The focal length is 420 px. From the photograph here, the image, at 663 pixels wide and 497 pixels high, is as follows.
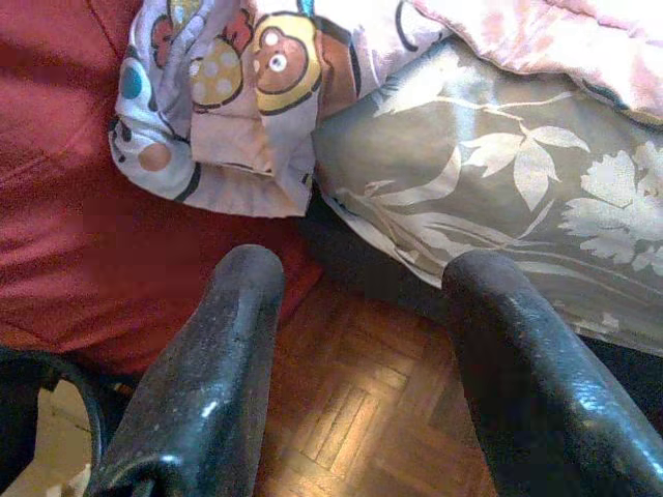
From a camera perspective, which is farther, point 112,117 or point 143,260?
point 143,260

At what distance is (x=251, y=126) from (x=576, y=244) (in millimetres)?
282

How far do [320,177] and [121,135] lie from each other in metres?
0.205

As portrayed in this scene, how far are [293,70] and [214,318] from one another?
11.09 inches

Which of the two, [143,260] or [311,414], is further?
[311,414]

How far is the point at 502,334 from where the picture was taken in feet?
0.236

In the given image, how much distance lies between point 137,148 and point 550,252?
37.9 cm

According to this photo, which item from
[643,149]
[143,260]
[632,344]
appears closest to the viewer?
[643,149]

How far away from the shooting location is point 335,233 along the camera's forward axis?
1.734ft

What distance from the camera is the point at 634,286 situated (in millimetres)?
322

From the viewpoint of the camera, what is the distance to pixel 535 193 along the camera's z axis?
0.316 m

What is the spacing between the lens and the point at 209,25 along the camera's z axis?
1.281ft

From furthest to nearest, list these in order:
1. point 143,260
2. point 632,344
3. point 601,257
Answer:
point 143,260, point 632,344, point 601,257

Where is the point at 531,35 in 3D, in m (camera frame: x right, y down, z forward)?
(0.151, -0.158, 0.307)

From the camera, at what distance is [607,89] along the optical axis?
273 mm

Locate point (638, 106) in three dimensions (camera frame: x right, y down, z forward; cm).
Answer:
(20.0, -9.1, 26.5)

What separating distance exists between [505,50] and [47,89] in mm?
374

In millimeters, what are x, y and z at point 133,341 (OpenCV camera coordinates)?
(-251, 120, 536)

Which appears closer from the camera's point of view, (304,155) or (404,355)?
(304,155)

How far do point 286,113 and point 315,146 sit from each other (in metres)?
0.092

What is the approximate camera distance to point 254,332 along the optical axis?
0.225 feet

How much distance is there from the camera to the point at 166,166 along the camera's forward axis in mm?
406

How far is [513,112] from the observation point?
1.036 ft
